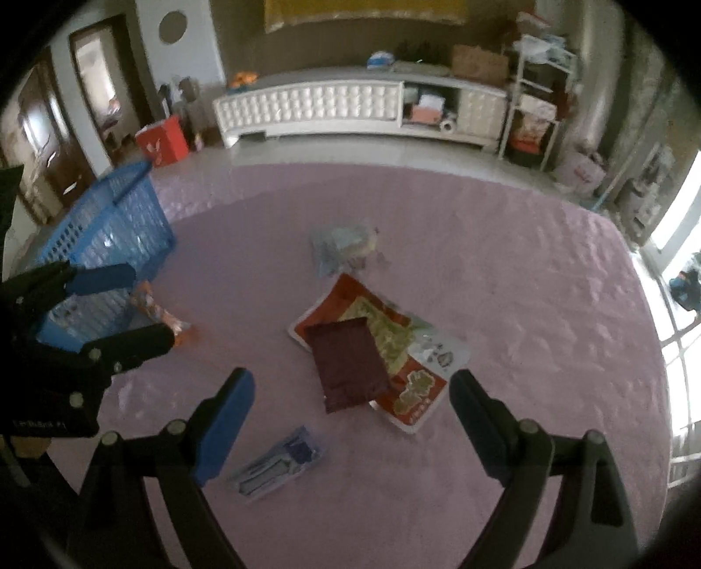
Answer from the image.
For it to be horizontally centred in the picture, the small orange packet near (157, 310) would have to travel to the right.
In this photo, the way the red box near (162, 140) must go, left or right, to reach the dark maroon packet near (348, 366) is right.
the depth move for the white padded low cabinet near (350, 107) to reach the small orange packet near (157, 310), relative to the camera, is closer
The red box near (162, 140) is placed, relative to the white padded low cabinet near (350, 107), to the left in this shot.
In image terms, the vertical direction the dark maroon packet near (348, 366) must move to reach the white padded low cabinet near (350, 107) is up.
